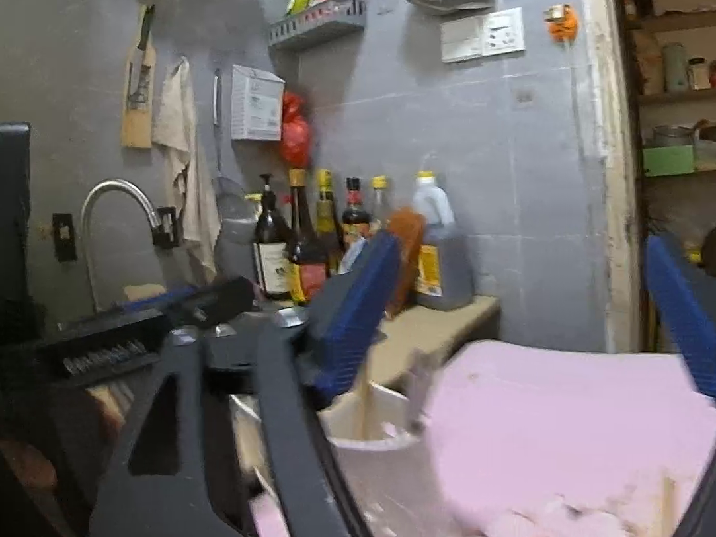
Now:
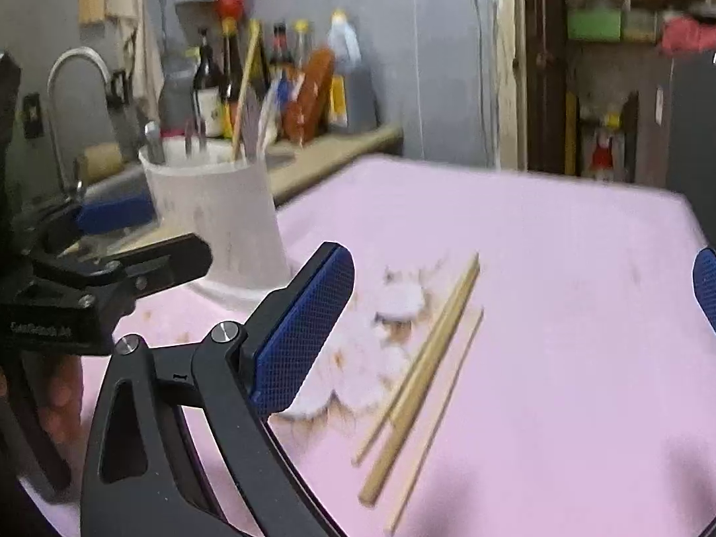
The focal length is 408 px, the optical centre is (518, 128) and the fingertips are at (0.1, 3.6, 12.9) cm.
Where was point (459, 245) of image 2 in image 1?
[639, 462]
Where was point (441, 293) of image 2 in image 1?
[645, 522]
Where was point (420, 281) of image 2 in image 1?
[614, 512]
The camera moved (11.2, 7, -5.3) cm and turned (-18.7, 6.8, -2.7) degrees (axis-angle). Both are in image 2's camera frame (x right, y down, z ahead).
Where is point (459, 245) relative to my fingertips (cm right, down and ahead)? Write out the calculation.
Match in image 1: (639, 462)
Lens distortion: too large to triangulate
Depth by eye ≈ 38.0 cm
Right of the camera ≈ -5.7 cm
Down from the camera ≈ 11.2 cm
Offset = (right, down, depth) - fingertips = (-5.7, 11.2, 38.0) - (0.1, 3.6, 12.9) = (-5.8, 7.6, 25.1) cm
Between the fingers? no
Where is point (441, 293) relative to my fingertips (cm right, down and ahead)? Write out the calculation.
Match in image 1: (645, 522)
Lens distortion: too large to triangulate
Depth by eye ≈ 30.6 cm
Right of the camera ≈ -6.2 cm
Down from the camera ≈ 13.3 cm
Offset = (right, down, depth) - fingertips = (-6.2, 13.3, 30.6) - (0.1, 3.6, 12.9) = (-6.3, 9.7, 17.7) cm
Between the fingers? no
